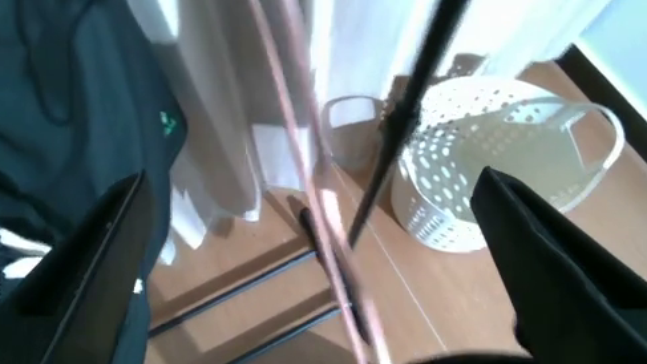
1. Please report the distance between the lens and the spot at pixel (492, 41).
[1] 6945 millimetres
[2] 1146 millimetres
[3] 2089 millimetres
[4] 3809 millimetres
2
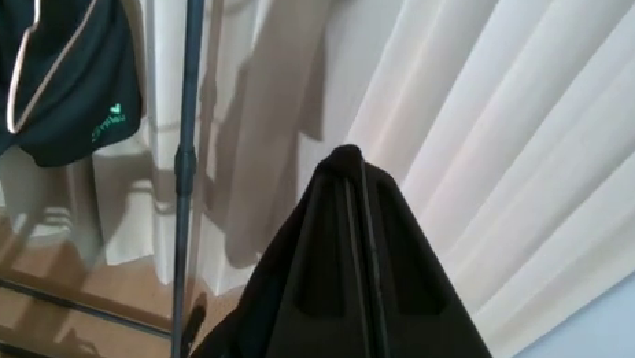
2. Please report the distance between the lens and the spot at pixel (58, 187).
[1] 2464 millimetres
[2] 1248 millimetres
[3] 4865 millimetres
2
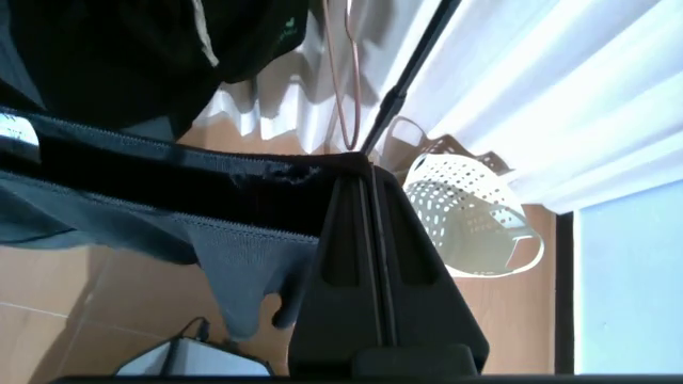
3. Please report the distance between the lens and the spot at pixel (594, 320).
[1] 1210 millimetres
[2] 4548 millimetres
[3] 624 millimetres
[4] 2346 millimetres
1
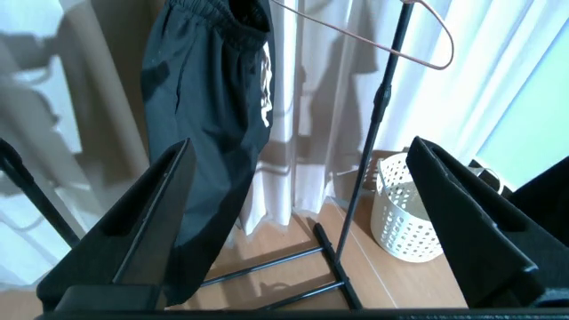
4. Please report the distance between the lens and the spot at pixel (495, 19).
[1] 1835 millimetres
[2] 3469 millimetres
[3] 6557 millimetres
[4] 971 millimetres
4
